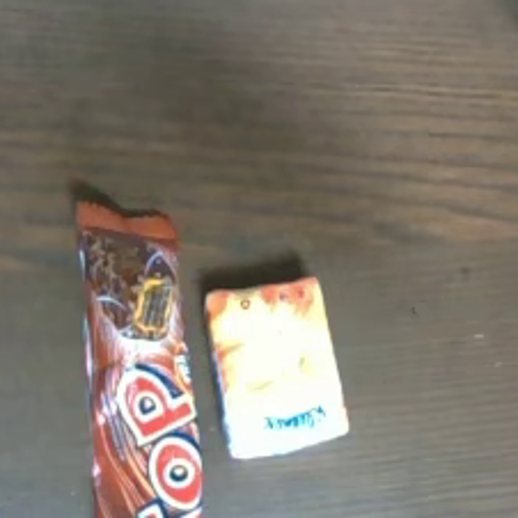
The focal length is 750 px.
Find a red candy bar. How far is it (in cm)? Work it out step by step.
Pixel: (143, 413)
Endpoints: (93, 406), (192, 402)
Apparent size = √((192 - 93)² + (406 - 402)²) = 99 px
Actual size ≈ 4.2 cm
Depth = focal length × actual size / apparent size = 750 × 4.2 / 99 = 31.8 cm
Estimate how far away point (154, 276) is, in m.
0.337
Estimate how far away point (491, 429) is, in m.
0.386
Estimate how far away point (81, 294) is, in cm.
34.9
